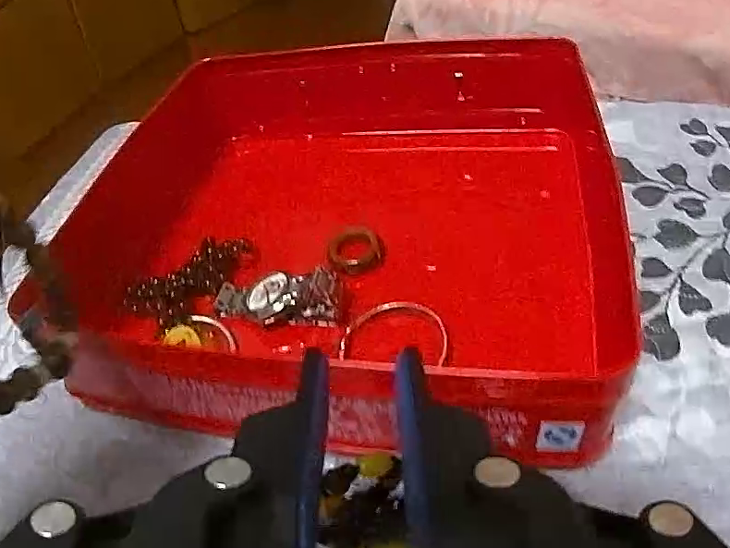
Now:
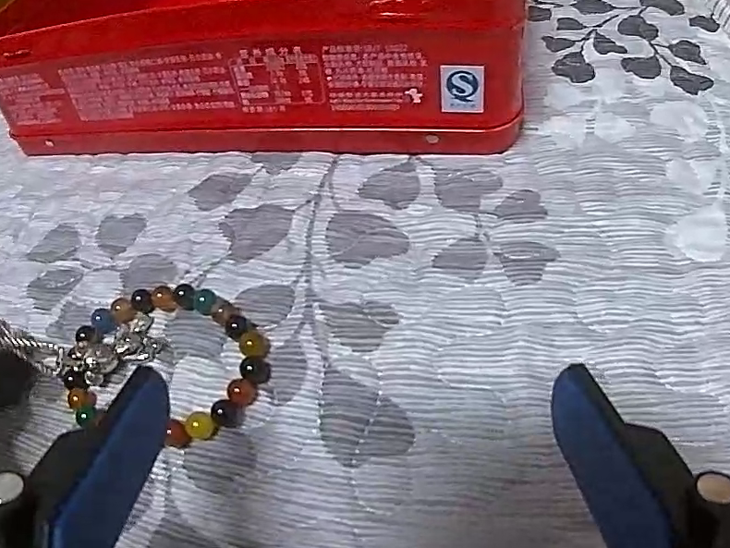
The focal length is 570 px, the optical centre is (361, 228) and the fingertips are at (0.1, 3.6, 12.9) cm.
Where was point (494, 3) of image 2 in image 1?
[602, 385]
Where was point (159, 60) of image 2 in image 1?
[237, 388]
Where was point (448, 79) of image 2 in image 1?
[546, 431]
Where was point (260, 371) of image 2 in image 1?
out of view
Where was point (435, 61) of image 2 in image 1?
[535, 419]
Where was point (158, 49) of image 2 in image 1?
[232, 381]
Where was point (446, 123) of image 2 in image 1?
[541, 458]
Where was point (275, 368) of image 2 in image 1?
out of view
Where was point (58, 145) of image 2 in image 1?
[121, 412]
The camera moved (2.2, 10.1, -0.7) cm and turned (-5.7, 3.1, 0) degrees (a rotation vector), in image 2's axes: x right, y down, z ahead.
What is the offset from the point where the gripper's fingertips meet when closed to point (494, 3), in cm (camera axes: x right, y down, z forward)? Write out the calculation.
In image 1: (602, 385)
Lens distortion: too large to triangulate
Depth ≈ 16.6 cm
Right of the camera ≈ 4.2 cm
Down from the camera ≈ -7.1 cm
From the fingertips = (right, down, depth) - fingertips = (4.2, -7.1, 16.6) - (0.1, 3.6, 12.9) = (4.1, -10.7, 3.7) cm
Is that point where the fingertips would close? no
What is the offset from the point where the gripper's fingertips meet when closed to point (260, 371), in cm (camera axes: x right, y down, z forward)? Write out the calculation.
In image 1: out of view, so can't triangulate
Depth ≈ 15.8 cm
Right of the camera ≈ -2.9 cm
Down from the camera ≈ 4.1 cm
From the fingertips = (right, down, depth) - fingertips = (-2.9, 4.1, 15.8) - (0.1, 3.6, 12.9) = (-3.0, 0.5, 2.9) cm
Is that point where the fingertips would close? no
